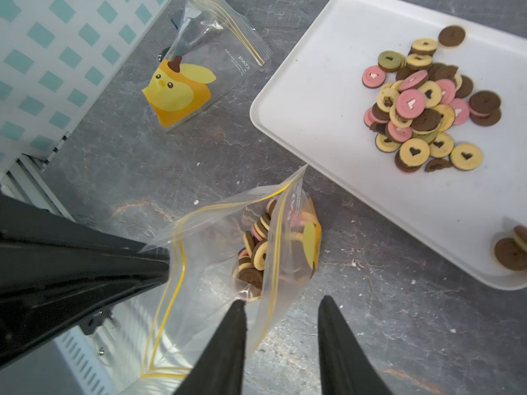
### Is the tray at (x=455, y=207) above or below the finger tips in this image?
above

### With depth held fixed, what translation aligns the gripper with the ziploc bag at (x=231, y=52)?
left 3.5 in / up 4.6 in

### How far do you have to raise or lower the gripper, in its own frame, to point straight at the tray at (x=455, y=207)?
down 1.7 in

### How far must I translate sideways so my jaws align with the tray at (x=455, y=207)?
right 8.0 in

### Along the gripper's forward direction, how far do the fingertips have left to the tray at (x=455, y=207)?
approximately 6.3 in

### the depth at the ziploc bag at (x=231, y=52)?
approximately 15.4 in

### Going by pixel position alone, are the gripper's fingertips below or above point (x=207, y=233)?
below

